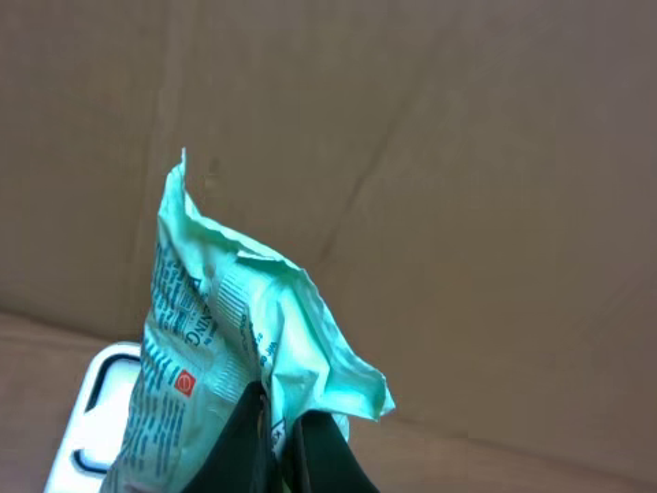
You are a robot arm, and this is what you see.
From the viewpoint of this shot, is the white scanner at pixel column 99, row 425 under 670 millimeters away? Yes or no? yes
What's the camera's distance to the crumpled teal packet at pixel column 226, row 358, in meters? Depth: 0.097 meters.
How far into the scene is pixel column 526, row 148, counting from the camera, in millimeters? 285 millimeters or so.
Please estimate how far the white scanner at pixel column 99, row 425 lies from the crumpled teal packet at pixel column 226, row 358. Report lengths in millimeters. approx 266 millimeters
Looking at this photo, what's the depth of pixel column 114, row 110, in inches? Around 10.7 inches.
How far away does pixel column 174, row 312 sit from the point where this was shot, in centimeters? 10.5 centimeters.
